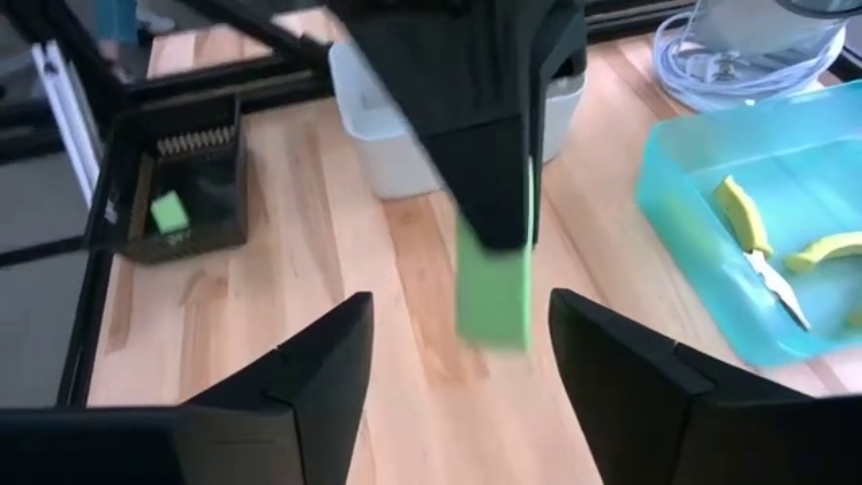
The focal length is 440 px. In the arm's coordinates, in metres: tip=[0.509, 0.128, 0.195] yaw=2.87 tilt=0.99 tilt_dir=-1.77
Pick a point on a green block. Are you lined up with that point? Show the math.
Green block: pixel (494, 274)
Spot straight below the gripper: (472, 350)
Offset right in the image ≈ 0.007 m
Offset up in the image ≈ 0.015 m
Image right, in the arm's axes = (cos(yaw), sin(yaw)) = (cos(2.87), sin(2.87)) = (-0.963, 0.268)
Image up, in the arm's axes = (-sin(yaw), cos(yaw)) = (-0.268, -0.963)
Move = offset right × image right + offset up × image up = 0.007 × (-0.963, 0.268) + 0.015 × (-0.268, -0.963) = (-0.011, -0.013) m
Goal = tip + move = (0.509, 0.128) + (-0.011, -0.013) = (0.498, 0.115) m
Distance to move = √((-0.011)² + (-0.013)²) = 0.017 m
Lined up (within 0.02 m)? 0.017 < 0.02, so yes
